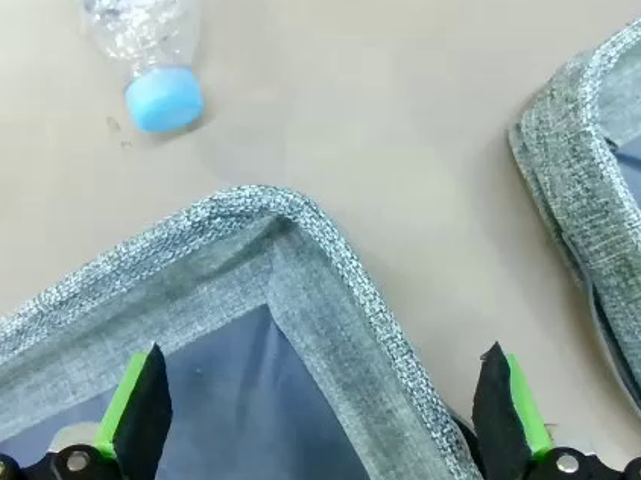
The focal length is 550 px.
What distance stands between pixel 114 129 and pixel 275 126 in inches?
3.22

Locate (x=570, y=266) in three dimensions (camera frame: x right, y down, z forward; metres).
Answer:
(0.107, 0.012, 0.220)

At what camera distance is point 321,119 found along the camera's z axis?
24.6 cm

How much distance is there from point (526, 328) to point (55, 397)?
0.719 ft

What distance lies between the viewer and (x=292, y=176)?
24.5 cm

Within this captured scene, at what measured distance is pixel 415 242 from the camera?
23.7 centimetres

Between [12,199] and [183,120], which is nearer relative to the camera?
[183,120]

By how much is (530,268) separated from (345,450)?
11.3cm

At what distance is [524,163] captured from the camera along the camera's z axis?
8.80 inches

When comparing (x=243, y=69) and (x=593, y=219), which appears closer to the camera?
(x=593, y=219)

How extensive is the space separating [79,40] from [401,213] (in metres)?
0.19

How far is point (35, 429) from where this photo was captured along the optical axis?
24.2 cm

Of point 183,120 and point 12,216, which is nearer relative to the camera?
point 183,120

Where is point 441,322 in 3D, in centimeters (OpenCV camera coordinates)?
(5.2, 3.6, 23.3)

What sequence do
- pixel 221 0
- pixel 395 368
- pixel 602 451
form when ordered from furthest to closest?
pixel 221 0 > pixel 602 451 > pixel 395 368

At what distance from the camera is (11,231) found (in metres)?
0.26

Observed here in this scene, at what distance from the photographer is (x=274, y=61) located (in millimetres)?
251

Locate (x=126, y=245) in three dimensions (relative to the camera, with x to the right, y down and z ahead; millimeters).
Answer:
(-57, 2, 155)

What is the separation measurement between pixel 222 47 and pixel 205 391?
16.2cm

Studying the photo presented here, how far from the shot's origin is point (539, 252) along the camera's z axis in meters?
0.23

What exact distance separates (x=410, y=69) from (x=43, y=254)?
20.2 cm

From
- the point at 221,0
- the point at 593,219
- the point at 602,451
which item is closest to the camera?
the point at 593,219

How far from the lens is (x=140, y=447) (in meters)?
0.11
